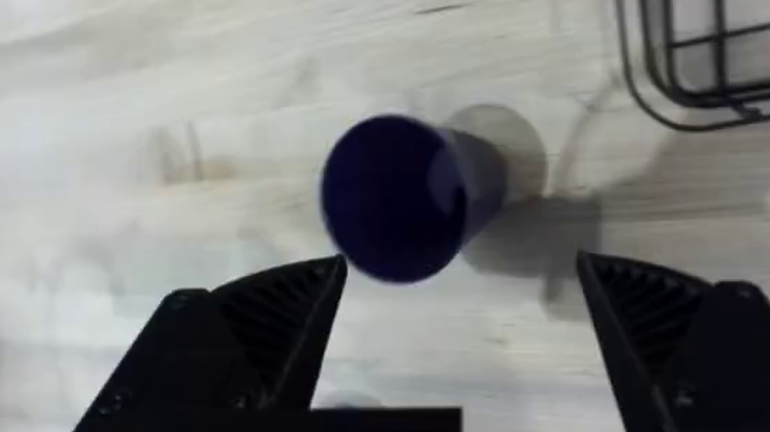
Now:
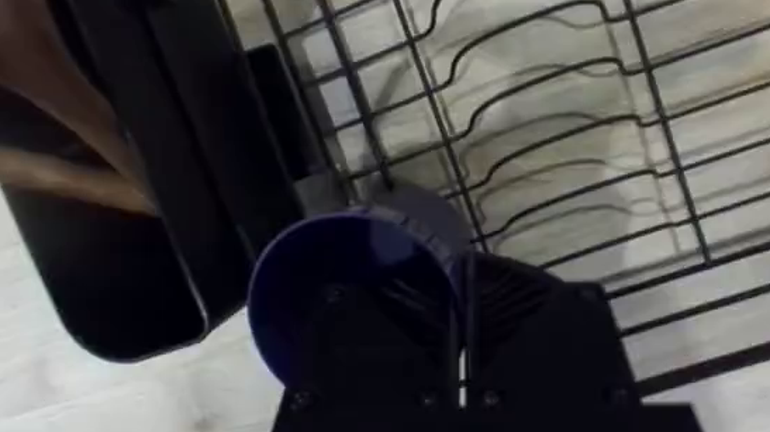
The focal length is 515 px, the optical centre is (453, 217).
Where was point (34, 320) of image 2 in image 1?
[311, 19]
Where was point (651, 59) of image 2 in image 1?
out of view
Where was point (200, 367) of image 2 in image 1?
[445, 88]
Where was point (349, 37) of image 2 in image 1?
out of view
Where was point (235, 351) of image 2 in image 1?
[483, 75]
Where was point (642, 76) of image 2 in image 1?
out of view
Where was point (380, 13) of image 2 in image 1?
out of view
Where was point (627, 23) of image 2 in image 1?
out of view
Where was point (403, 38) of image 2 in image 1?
out of view
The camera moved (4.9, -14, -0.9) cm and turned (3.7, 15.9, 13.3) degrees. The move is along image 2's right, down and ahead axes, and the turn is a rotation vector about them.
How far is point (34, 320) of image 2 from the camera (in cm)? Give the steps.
In image 1: (311, 19)
Lens distortion: small
With the camera's turn undone = (311, 19) rotated by (-3.7, -15.9, -13.3) degrees = (101, 91)
Shift in y = 91 - 320 = -229 px
Pixels from centre = 91 - 217 = -126 px
Depth = (focal length * move down - pixels from centre * move ahead) / shift = (515 * (-14) - (-126) * (-0.9)) / (-229) = (-7210 - 113.4) / (-229) = -7323.4 / (-229) = 32.0 cm
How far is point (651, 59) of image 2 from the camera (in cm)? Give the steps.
In image 1: out of view, so can't triangulate
Estimated depth ≈ 28.0 cm
